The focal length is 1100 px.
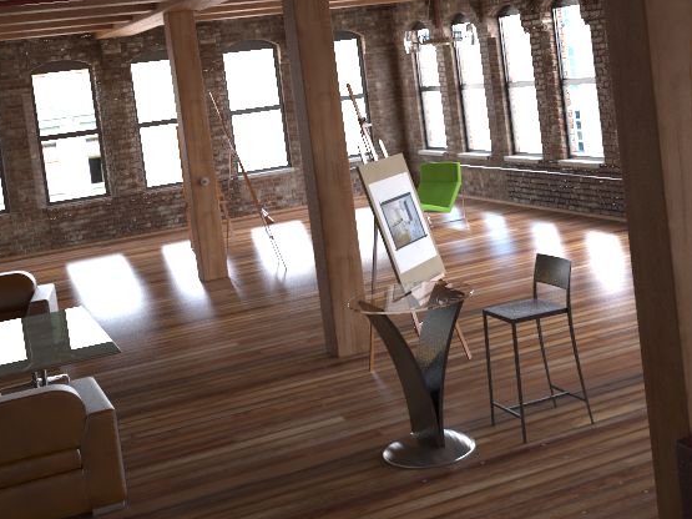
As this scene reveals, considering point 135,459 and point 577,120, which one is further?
point 577,120

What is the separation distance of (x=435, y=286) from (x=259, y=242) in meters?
8.89

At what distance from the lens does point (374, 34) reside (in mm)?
18358

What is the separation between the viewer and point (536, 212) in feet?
48.0

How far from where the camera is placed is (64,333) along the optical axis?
841 centimetres

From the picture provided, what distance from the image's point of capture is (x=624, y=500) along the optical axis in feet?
18.0

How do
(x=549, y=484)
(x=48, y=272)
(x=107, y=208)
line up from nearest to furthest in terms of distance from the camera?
(x=549, y=484)
(x=48, y=272)
(x=107, y=208)

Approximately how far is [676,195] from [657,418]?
1.01 metres

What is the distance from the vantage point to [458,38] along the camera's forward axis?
11716mm

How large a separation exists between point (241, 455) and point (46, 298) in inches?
145

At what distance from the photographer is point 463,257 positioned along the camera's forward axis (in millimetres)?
12229

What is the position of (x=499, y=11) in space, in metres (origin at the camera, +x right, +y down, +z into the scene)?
(2.16, -3.48, 15.23)

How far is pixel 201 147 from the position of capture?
41.6 feet

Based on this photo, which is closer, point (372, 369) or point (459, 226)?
point (372, 369)

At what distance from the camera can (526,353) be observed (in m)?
8.22

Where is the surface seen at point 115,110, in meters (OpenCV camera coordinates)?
(-3.52, -2.29, 17.05)

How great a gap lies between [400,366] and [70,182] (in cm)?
1168

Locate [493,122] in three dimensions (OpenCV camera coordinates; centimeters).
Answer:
(212, -196, 1575)

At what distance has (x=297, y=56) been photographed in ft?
27.8

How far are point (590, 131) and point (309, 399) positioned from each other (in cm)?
720

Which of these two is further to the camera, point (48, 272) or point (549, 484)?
point (48, 272)

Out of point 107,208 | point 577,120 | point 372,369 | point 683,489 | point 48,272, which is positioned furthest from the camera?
point 107,208

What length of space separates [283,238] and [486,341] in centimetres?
882
